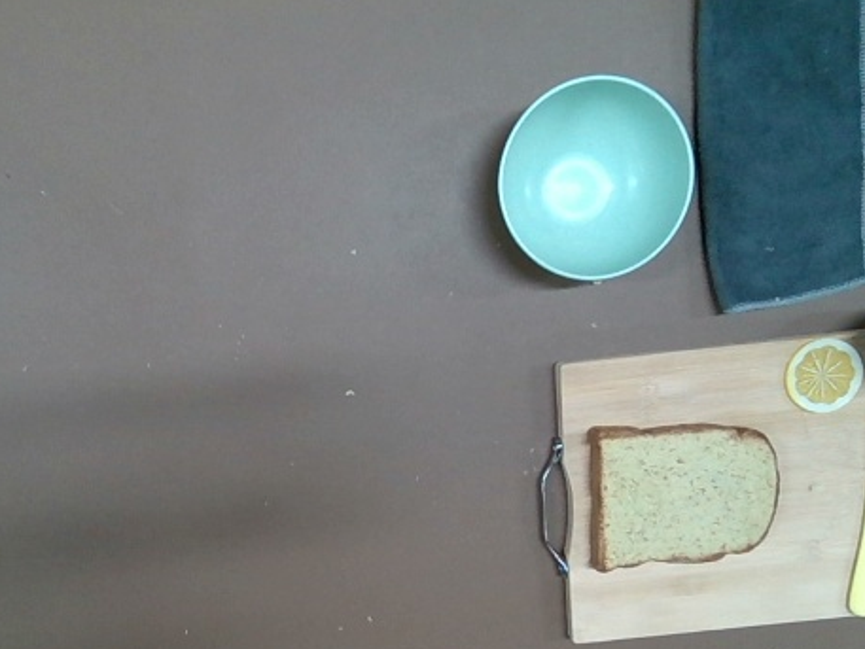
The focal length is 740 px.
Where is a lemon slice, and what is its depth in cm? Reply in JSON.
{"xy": [822, 377], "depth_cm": 56.3}
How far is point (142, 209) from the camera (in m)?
0.548
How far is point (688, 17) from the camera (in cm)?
51.8
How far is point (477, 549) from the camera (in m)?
0.605
